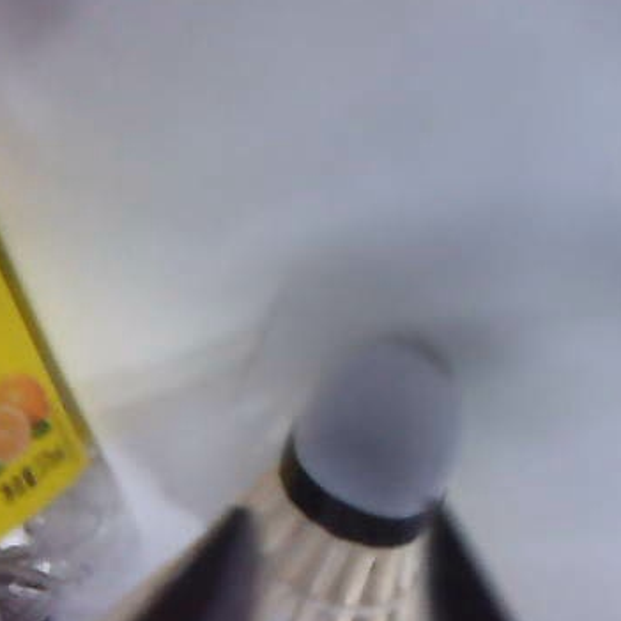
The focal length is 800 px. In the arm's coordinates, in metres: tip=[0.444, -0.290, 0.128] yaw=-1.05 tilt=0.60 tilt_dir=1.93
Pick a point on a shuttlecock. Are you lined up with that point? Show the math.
Shuttlecock: pixel (379, 397)
Spot straight below the gripper: (508, 362)
Error right in the picture: about -0.023 m
Error up in the picture: about -0.013 m
Picture right, in the arm's axes = (cos(yaw), sin(yaw)) = (cos(-1.05), sin(-1.05)) = (0.498, -0.867)
Picture up, in the arm's axes = (-sin(yaw), cos(yaw)) = (0.867, 0.498)
Move = error right * picture right + error up * picture up = -0.023 * (0.498, -0.867) + (-0.013) * (0.867, 0.498) = (-0.023, 0.013) m
Target = tip + move = (0.444, -0.290) + (-0.023, 0.013) = (0.421, -0.277) m
Length of the move = sqrt((-0.023)^2 + 0.013^2) = 0.026 m
Lined up (within 0.02 m)? 0.026 >= 0.02, so no
